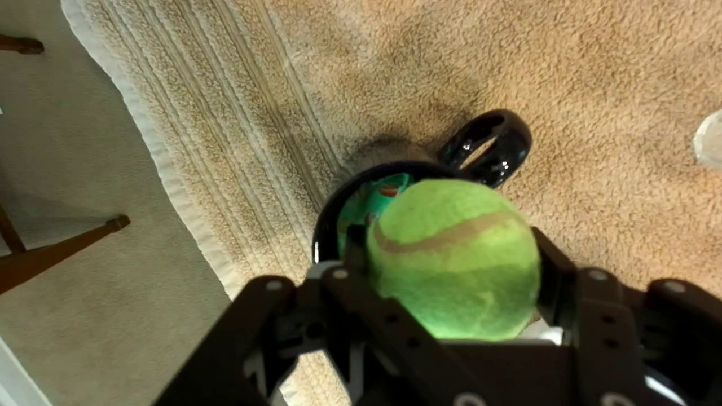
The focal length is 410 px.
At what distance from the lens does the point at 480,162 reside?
18.1cm

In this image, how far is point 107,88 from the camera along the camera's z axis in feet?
3.317

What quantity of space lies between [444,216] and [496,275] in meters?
0.025

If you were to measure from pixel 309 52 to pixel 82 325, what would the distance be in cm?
130.0

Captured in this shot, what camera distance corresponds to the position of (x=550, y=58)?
0.788 ft

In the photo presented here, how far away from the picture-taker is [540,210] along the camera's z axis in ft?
0.860

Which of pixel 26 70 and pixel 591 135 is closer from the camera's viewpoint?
pixel 591 135

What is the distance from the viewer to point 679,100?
245 millimetres

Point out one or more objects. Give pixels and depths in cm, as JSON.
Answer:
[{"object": "yellow-green tennis ball", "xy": [457, 264], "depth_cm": 12.9}]

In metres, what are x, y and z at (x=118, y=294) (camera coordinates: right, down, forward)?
(-0.684, 0.252, 1.157)

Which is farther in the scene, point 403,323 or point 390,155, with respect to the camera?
point 390,155

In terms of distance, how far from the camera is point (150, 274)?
113.5 cm

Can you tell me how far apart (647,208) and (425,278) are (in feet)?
0.689

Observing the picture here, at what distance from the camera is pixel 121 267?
1134mm

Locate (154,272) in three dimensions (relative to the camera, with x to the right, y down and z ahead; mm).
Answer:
(-571, 185, 1133)

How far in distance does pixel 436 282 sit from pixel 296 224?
0.156 m

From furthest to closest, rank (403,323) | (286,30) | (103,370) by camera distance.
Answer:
(103,370)
(286,30)
(403,323)

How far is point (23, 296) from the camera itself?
3.849 ft
